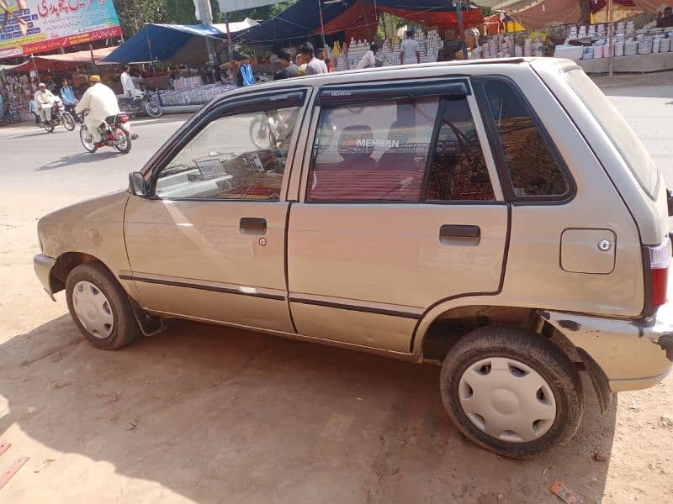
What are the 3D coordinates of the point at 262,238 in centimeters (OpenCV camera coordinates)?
(-39, -7, 295)

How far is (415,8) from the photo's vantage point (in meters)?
19.5

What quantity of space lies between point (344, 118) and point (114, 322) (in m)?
2.19

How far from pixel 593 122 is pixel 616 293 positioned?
717mm

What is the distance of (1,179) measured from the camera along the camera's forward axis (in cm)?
1161

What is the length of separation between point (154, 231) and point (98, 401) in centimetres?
109

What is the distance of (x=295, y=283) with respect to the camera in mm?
2920

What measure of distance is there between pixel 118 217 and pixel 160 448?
1.48 meters

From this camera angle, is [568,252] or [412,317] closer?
[568,252]

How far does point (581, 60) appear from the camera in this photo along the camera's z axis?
54.5 ft

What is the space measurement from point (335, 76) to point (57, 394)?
2601mm

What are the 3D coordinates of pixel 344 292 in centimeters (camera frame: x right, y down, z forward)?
(4, 21, 279)

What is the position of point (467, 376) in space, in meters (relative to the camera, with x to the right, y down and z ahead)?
(0.61, 0.59, 2.58)

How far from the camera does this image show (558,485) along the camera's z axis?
7.89 ft

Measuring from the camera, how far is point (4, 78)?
96.3ft

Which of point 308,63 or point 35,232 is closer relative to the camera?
point 35,232

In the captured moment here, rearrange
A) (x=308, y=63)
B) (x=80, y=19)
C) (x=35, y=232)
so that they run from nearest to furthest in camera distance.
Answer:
1. (x=35, y=232)
2. (x=308, y=63)
3. (x=80, y=19)

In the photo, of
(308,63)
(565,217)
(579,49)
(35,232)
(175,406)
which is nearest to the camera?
(565,217)

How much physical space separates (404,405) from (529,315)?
0.94 metres

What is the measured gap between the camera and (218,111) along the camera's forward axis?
3180 mm

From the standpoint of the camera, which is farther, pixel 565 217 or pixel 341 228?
pixel 341 228

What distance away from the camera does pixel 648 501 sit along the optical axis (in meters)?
2.29

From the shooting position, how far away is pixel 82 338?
4180 millimetres
